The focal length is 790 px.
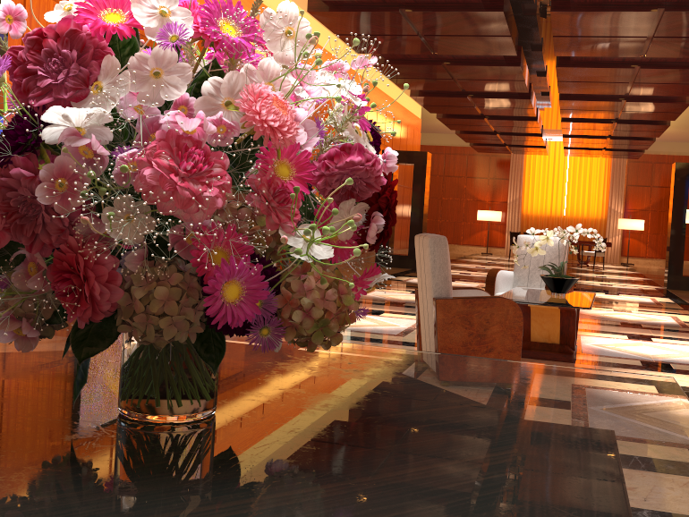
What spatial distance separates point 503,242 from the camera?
2759 cm

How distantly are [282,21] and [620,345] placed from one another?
22.8ft

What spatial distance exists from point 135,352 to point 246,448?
8.7 inches

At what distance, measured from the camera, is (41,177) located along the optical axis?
3.03 feet

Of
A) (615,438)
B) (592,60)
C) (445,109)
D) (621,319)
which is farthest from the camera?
(445,109)

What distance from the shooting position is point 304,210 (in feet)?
4.27

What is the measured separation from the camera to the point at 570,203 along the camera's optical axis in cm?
2687

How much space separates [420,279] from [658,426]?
13.5 feet

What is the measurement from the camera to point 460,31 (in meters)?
9.14

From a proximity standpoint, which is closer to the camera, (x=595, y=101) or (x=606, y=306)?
(x=606, y=306)

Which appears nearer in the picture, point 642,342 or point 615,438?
point 615,438

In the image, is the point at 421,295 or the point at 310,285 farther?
the point at 421,295

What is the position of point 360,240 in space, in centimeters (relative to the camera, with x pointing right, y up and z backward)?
(2, 3, -110)

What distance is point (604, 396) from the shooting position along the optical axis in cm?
147

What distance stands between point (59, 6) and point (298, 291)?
1.62ft

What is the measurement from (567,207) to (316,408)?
26.8 m

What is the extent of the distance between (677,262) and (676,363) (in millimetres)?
9593

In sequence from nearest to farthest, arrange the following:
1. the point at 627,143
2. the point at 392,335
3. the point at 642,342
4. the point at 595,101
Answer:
the point at 392,335 → the point at 642,342 → the point at 595,101 → the point at 627,143

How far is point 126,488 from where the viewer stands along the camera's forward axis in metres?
0.87

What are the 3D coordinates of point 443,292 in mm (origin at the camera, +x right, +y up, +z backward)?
(624, -211, -4984)

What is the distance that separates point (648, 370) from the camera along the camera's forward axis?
6078 mm

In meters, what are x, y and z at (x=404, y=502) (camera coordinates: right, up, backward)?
(0.07, -0.27, -0.87)

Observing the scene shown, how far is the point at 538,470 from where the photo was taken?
1.01 meters
